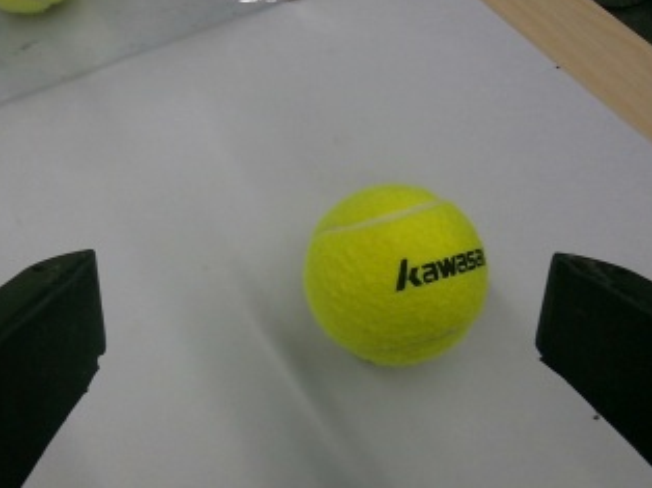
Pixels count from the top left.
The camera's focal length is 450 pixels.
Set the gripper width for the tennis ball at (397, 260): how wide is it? 0.061 metres
